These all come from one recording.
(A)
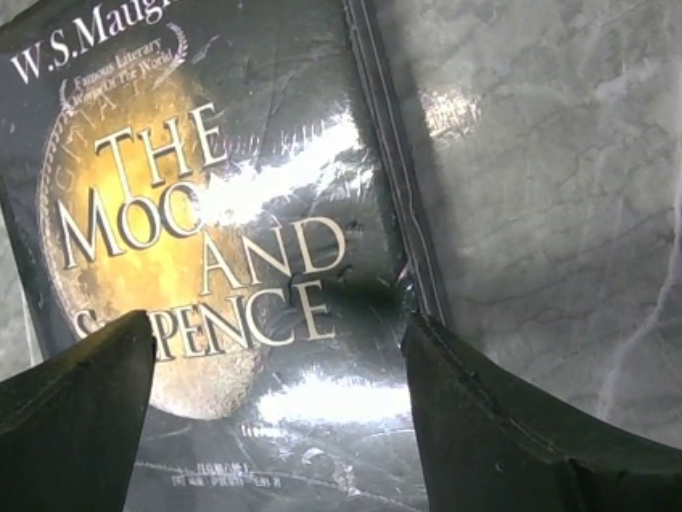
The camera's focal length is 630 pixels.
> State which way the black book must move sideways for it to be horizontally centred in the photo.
right
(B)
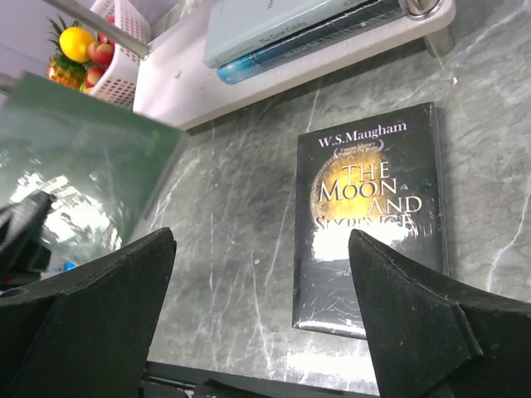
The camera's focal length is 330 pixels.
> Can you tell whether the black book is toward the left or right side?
right
